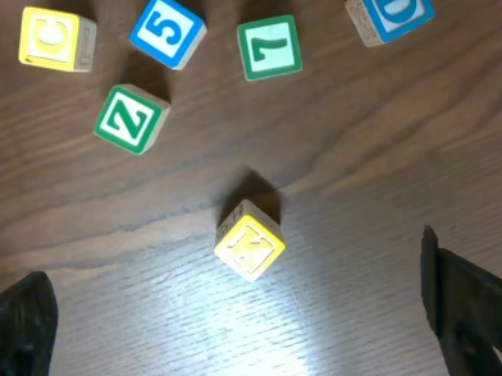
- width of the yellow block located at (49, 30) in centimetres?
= 3.0
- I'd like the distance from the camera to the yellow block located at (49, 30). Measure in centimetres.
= 22.0
